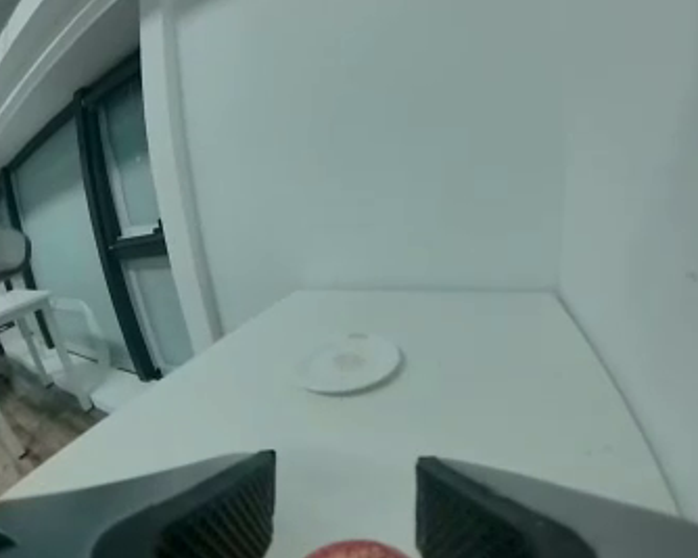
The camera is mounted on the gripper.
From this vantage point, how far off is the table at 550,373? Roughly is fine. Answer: 34 centimetres
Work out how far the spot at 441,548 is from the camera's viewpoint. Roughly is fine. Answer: 8 centimetres
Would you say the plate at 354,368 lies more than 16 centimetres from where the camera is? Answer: yes
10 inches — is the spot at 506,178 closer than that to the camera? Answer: no
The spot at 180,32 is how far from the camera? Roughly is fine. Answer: 72 centimetres
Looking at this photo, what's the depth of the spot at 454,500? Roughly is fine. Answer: 8 centimetres
